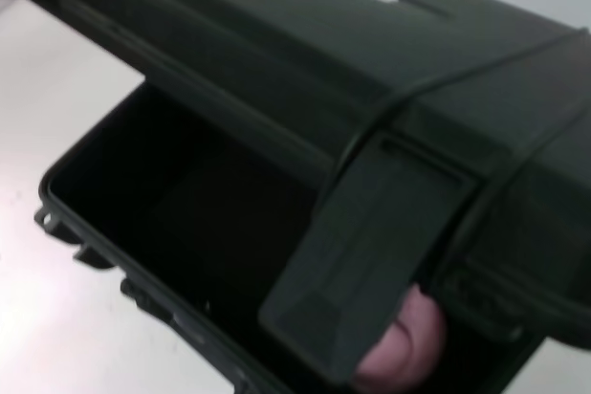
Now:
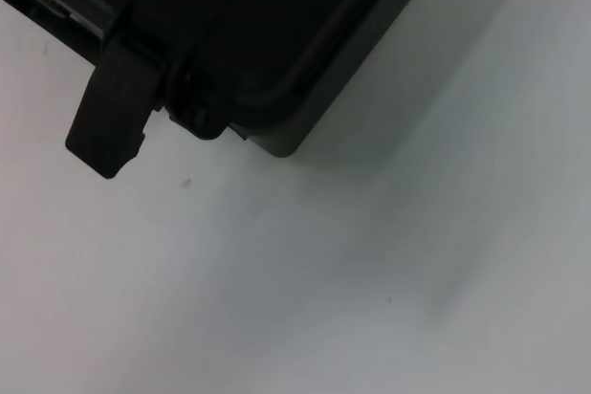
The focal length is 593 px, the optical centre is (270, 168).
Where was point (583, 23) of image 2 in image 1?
out of view
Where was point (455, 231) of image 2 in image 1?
out of view
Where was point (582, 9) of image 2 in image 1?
out of view
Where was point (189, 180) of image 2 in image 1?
out of view
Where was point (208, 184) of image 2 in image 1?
out of view
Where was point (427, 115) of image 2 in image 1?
out of view
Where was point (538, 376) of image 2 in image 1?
out of view
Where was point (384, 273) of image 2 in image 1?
out of view
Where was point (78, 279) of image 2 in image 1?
out of view
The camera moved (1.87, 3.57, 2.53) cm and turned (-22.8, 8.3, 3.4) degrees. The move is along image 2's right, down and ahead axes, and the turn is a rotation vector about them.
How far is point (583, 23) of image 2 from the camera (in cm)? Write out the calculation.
Match in image 1: out of view, so can't triangulate
Estimated depth ≈ 31.6 cm
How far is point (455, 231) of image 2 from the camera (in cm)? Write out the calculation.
Match in image 1: out of view, so can't triangulate
Estimated depth ≈ 31.3 cm
